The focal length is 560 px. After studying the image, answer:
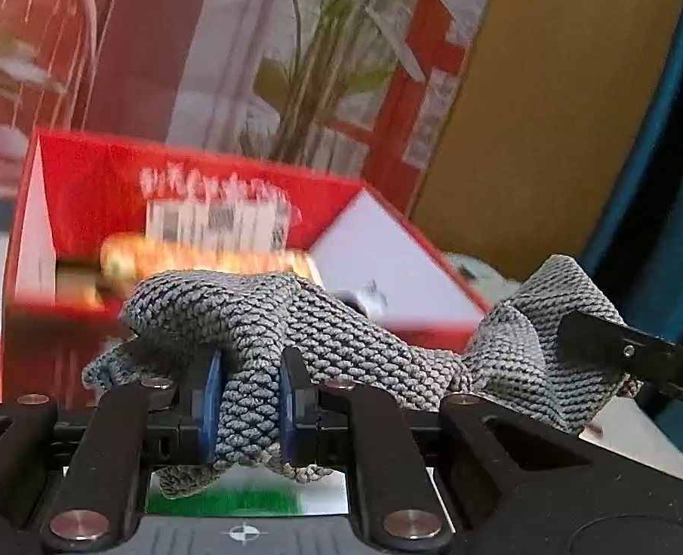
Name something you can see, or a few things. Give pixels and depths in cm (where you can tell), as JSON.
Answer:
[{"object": "grey knitted cloth", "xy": [317, 349]}, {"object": "open red box", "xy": [179, 189], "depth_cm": 45.9}]

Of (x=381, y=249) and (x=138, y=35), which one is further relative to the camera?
(x=138, y=35)

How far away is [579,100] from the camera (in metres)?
0.77

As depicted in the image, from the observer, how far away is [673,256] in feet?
2.04

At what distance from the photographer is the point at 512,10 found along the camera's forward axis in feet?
2.44

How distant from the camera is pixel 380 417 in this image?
9.4 cm

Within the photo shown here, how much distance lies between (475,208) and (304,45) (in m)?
0.37

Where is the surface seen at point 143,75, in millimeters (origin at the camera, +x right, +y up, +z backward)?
(-240, 248, -631)

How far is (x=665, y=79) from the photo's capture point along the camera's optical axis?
698 mm

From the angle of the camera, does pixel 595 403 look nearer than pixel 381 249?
Yes

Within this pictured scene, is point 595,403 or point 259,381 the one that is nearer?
point 259,381

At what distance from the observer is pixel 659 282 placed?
645mm

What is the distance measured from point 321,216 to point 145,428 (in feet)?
1.49

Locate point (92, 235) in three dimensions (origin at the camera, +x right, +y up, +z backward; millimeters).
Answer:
(-211, 33, -447)

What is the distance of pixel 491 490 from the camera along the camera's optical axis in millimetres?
74

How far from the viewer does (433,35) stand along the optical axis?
0.74 m

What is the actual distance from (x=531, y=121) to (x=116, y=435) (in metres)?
0.83

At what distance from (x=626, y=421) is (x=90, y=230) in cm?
59.5
